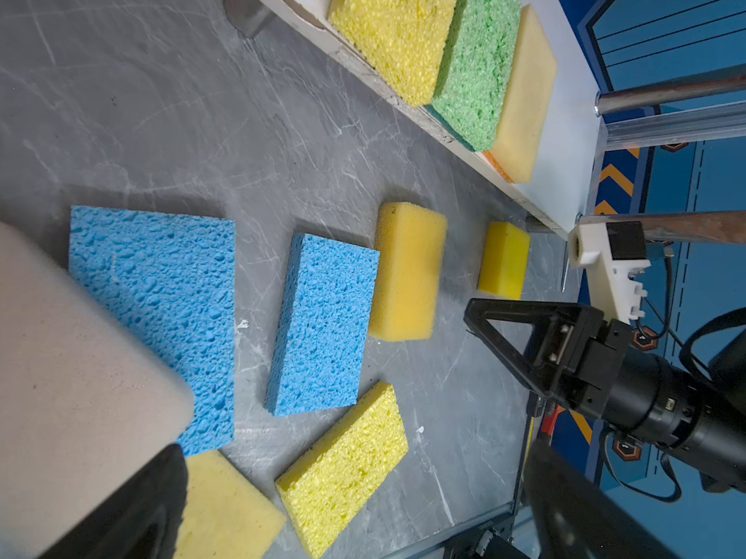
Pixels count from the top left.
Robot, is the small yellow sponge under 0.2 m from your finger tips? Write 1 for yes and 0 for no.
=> 0
